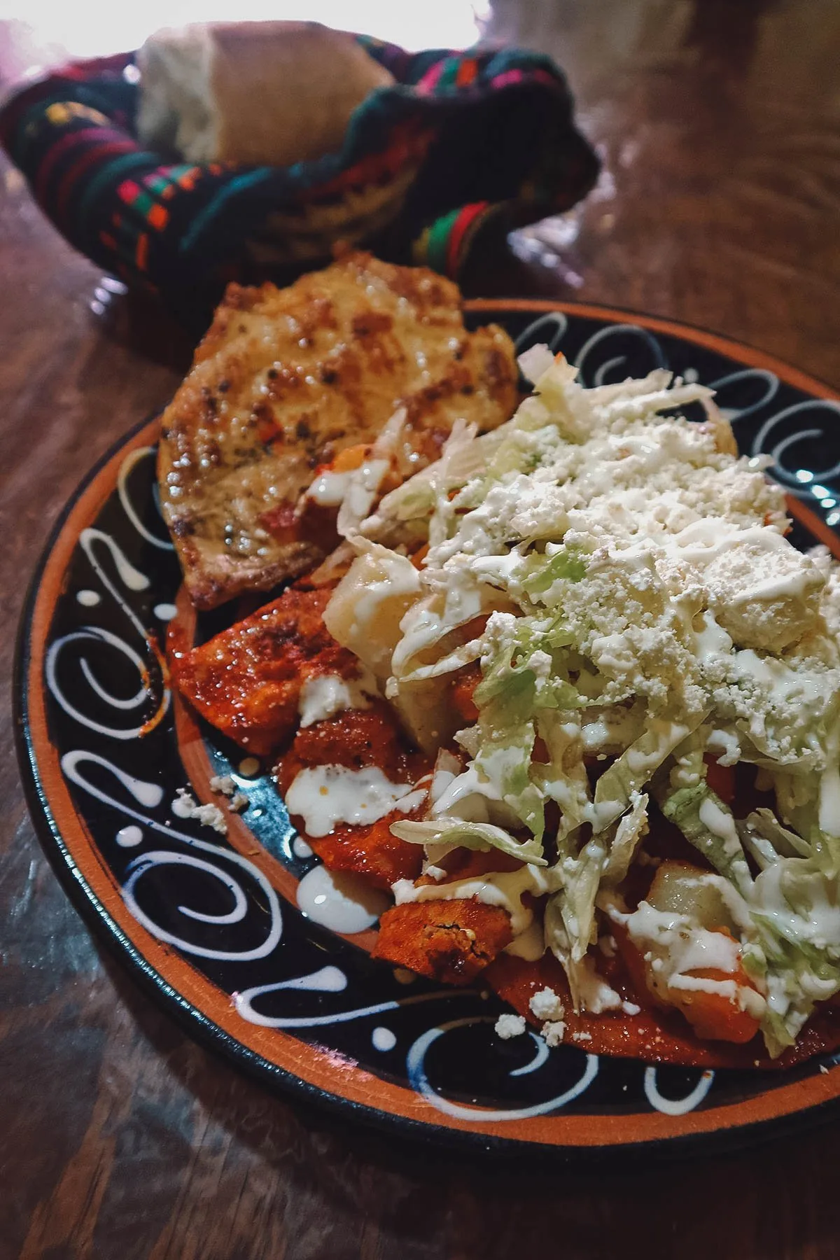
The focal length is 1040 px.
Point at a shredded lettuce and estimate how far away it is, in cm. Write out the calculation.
Position in the image: (469, 838)
Opposite edges: (392, 824), (542, 852)
Apparent span = √((542 - 392)² + (852 - 824)²) = 153 px
True span ≈ 4.0 cm
Depth = focal length · true span / apparent span = 1040 · 4.0 / 153 = 27.2 cm
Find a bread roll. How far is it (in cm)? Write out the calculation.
Position in the image: (250, 89)
Opposite edges: (140, 97), (392, 82)
Apparent span = √((392 - 140)² + (97 - 82)²) = 252 px
True span ≈ 10.9 cm
Depth = focal length · true span / apparent span = 1040 · 10.9 / 252 = 45.0 cm
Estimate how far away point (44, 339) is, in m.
0.459
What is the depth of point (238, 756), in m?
0.318
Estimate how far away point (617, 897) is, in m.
0.279
